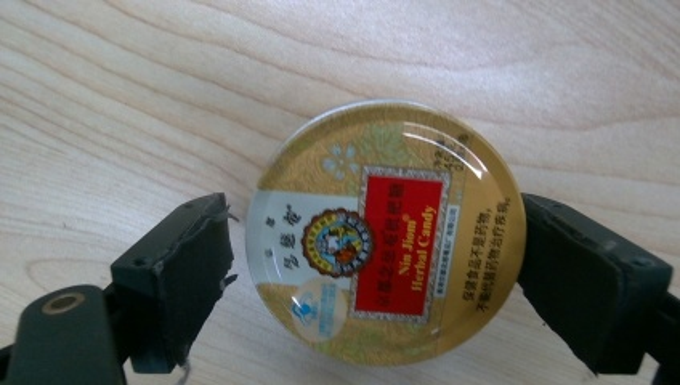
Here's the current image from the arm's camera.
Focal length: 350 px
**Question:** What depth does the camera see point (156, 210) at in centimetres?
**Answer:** Maybe 11.3 cm.

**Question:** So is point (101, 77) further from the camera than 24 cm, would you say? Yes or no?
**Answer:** No.

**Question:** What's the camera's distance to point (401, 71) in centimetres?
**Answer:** 10.1 cm.

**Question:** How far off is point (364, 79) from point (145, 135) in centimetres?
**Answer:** Roughly 6.9 cm in a straight line.

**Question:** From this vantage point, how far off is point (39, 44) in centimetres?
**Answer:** It's roughly 10.2 cm from the lens.

